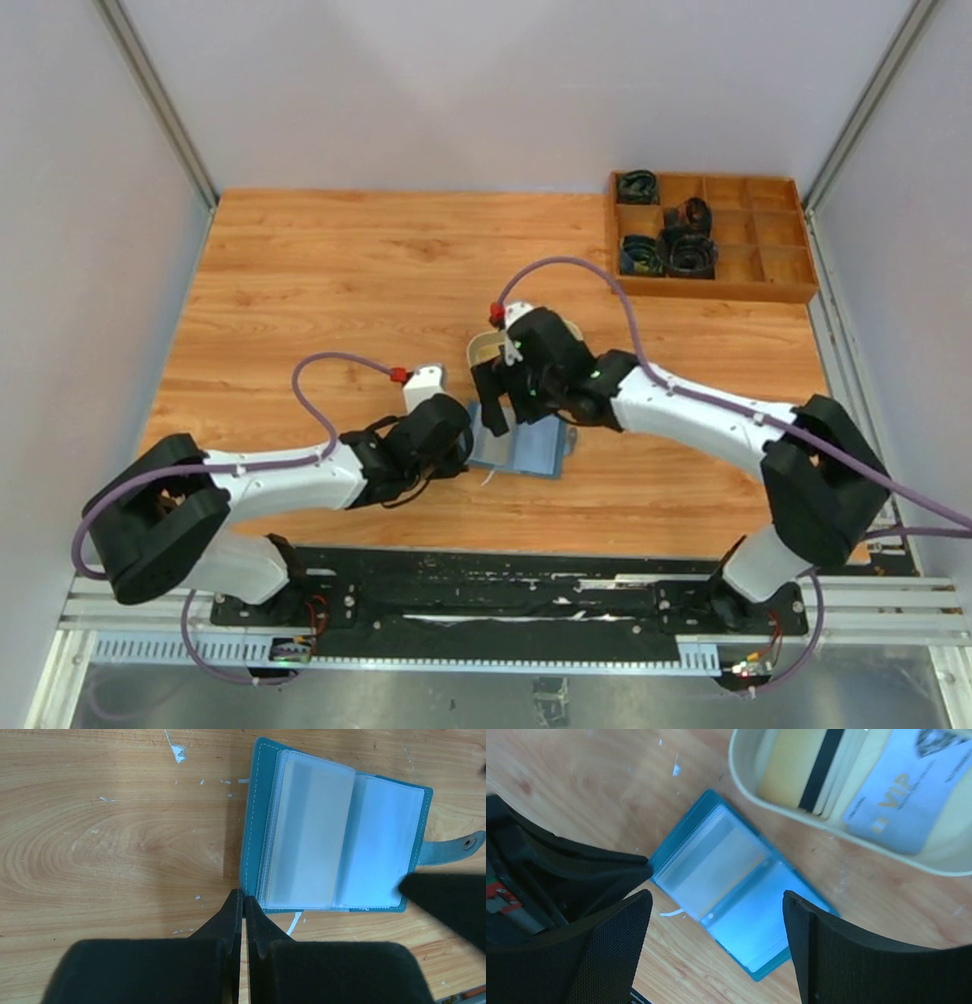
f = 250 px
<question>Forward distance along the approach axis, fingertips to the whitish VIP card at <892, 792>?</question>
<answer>3.1 inches</answer>
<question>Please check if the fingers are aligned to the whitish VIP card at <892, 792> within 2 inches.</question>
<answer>No</answer>
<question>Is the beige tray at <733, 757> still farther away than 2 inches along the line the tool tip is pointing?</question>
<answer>Yes</answer>
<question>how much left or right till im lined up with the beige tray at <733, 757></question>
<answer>0.4 inches to the right</answer>
